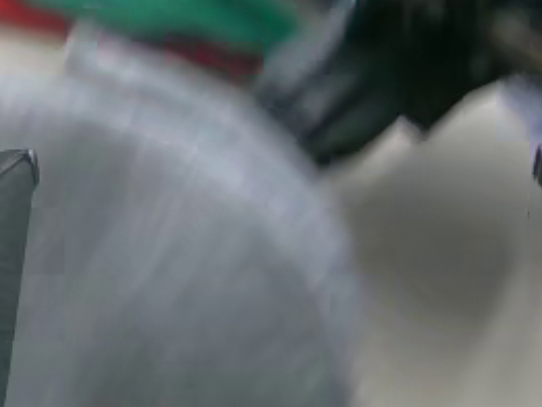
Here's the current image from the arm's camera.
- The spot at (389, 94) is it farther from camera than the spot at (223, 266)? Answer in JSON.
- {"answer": true}
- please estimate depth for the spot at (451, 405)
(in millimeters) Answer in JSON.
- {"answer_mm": 210}
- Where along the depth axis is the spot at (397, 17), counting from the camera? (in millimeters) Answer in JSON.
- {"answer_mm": 222}
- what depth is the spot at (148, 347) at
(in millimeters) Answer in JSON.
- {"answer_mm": 123}
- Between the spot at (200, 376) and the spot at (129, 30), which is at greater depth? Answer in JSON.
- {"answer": "spot at (129, 30)"}
